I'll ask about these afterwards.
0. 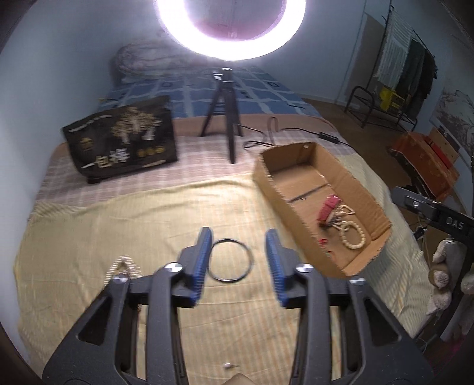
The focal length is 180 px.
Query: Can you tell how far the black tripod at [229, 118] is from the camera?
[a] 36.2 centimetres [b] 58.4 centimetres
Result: [a]
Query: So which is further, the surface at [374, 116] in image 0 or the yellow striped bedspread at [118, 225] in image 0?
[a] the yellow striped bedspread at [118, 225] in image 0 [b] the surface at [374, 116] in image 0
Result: [b]
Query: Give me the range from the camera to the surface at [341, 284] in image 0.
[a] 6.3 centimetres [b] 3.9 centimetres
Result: [a]
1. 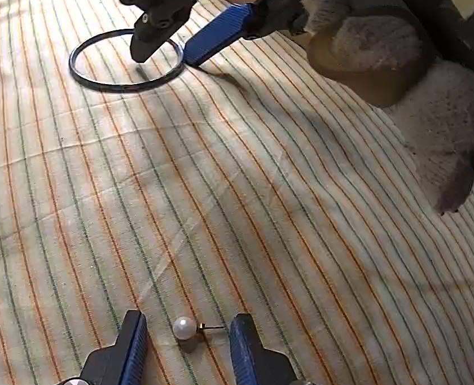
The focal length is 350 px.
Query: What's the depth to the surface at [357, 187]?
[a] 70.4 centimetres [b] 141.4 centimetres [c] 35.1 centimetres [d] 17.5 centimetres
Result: [d]
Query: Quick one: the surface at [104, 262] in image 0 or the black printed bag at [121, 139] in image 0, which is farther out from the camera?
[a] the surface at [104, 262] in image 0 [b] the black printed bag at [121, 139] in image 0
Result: [b]
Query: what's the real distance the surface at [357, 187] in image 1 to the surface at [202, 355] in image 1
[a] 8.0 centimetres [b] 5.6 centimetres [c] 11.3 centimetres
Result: [c]
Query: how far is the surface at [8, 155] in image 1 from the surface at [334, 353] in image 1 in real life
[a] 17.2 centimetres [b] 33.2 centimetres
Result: [a]
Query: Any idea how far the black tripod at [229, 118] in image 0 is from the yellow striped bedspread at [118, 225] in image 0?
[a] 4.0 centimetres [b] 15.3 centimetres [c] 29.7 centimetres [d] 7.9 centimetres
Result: [c]
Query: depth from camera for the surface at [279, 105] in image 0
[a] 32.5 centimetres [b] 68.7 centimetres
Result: [b]
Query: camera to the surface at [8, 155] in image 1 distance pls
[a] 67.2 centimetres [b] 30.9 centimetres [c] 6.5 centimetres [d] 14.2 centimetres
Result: [d]
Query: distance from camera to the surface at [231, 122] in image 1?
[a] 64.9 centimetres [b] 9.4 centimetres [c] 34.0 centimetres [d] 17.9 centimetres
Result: [d]
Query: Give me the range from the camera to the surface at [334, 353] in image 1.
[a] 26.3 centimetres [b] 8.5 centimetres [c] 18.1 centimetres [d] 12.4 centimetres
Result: [d]
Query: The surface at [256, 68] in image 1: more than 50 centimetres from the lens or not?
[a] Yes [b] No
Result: [b]
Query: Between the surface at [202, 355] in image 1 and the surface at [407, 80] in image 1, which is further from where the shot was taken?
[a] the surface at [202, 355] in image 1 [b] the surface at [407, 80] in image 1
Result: [a]
